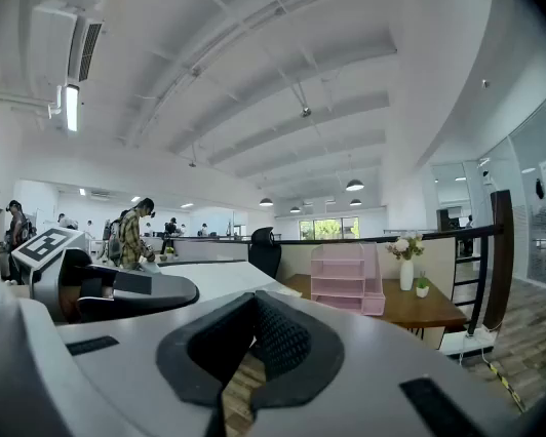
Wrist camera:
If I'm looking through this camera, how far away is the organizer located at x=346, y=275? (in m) 0.64
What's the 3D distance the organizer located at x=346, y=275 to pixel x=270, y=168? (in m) 4.83
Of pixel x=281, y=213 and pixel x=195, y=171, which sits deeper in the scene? pixel x=281, y=213
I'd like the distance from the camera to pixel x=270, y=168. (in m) 5.06
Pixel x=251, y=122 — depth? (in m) 3.32
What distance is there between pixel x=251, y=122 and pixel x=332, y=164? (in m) 3.06
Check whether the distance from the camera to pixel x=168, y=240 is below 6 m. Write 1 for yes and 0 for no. 1
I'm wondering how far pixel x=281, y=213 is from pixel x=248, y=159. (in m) 2.56
